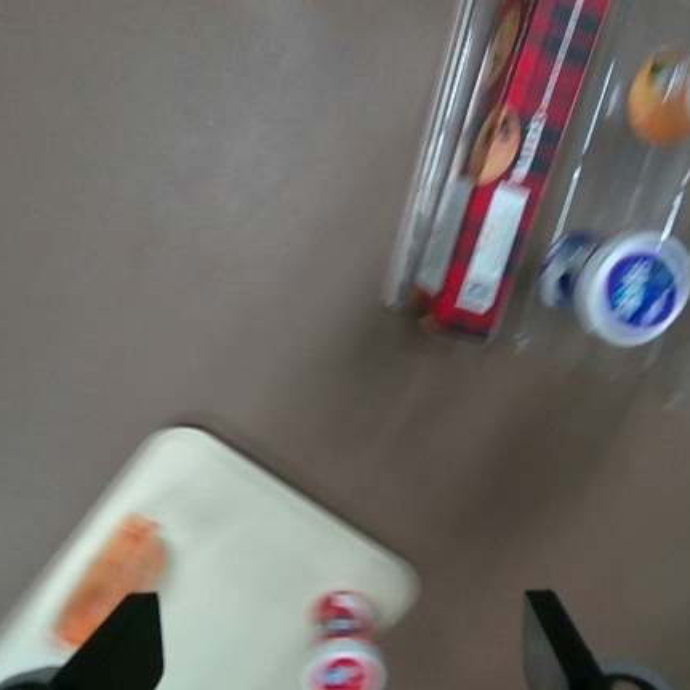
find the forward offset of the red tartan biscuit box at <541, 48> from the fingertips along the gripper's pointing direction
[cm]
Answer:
21.2 centimeters
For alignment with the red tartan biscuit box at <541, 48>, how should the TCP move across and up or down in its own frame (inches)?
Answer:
3.7 inches right / 8.4 inches up
